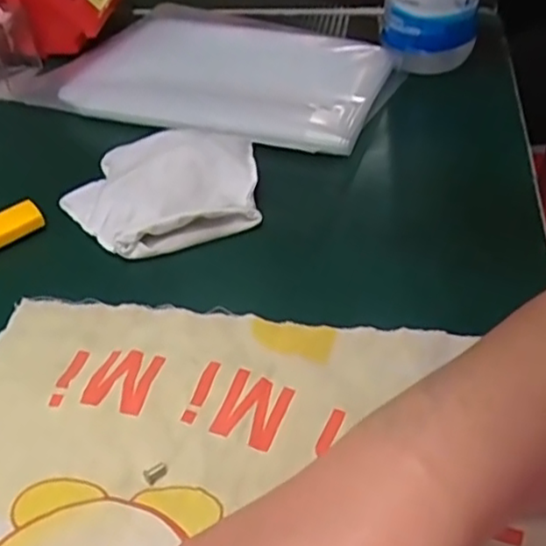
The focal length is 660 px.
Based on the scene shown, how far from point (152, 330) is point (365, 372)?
10.7 cm

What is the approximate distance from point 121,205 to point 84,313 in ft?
0.25

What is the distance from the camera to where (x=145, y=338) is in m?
0.33

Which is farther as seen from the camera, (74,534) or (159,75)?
(159,75)

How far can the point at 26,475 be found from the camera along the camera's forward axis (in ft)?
0.93

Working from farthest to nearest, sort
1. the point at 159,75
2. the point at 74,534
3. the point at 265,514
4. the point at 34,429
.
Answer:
the point at 159,75 > the point at 34,429 > the point at 74,534 > the point at 265,514

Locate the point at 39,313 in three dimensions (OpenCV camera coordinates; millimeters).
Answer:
(-122, 21, 347)

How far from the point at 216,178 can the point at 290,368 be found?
0.465 ft

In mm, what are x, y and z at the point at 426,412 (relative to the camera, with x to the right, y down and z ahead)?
(47, 43, 206)

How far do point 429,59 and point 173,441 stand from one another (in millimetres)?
345

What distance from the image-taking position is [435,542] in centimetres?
18.2

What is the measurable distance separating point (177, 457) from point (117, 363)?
61 millimetres

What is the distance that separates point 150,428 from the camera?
0.29 m

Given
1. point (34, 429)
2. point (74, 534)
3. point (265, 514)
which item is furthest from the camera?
point (34, 429)

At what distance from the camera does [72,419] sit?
30.0 centimetres

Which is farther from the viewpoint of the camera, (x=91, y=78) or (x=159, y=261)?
(x=91, y=78)

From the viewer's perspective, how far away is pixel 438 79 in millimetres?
497

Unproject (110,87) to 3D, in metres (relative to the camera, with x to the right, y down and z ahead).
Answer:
(-0.121, -0.138, 0.488)

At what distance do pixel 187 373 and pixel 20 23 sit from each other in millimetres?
369

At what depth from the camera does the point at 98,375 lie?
31.4 cm

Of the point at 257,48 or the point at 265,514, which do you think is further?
the point at 257,48

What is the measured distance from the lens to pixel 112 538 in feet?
0.85

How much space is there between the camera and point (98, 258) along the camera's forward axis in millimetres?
377
